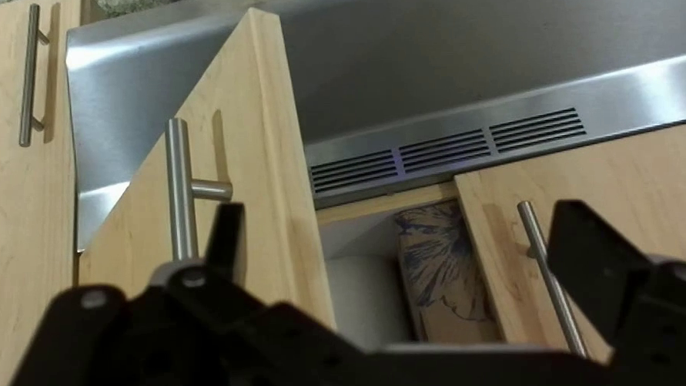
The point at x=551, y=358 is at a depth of 10.0 cm.
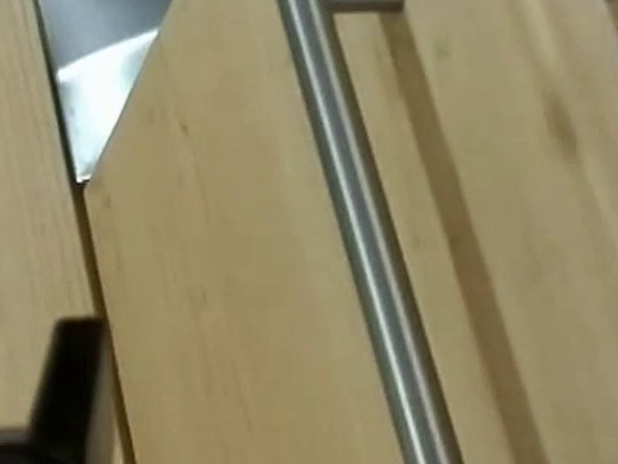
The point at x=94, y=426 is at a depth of 12.5 cm.
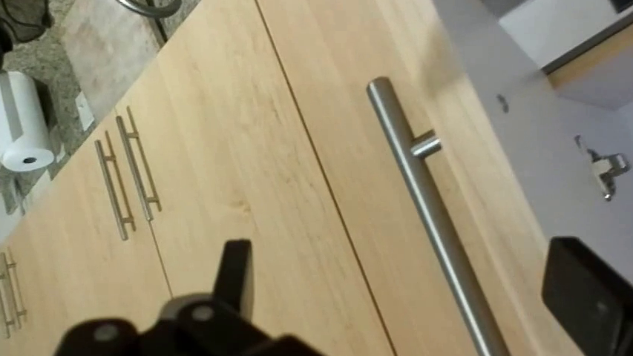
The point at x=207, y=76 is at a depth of 80.5 cm.
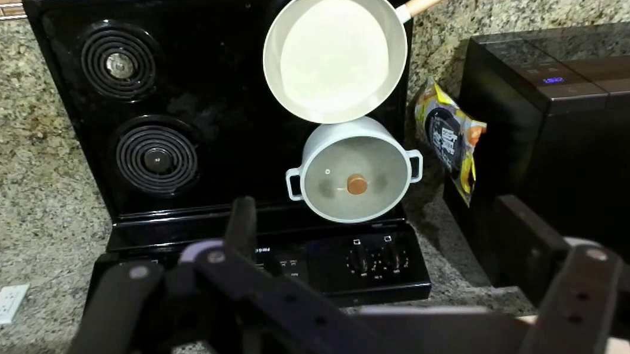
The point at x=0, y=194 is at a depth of 107.2 cm.
